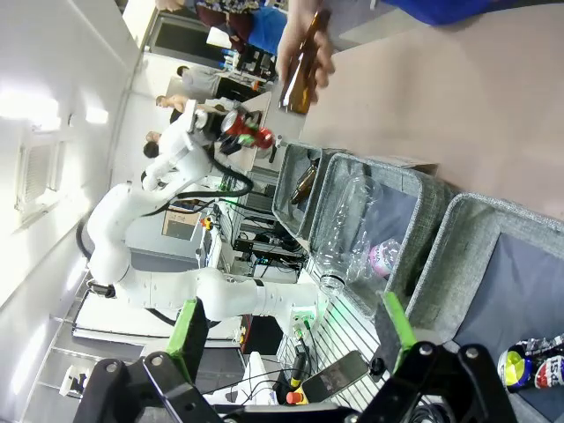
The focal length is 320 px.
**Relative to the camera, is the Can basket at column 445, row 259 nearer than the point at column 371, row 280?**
Yes.

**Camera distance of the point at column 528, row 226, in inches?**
Approximately 11.7 inches.

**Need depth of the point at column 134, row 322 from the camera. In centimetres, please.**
Depth: 340.3 centimetres.

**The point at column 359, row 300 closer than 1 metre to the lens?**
Yes.

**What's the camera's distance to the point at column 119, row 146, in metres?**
Maybe 4.910 metres.

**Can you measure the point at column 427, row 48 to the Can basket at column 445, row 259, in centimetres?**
Around 42.6 centimetres, point to point.

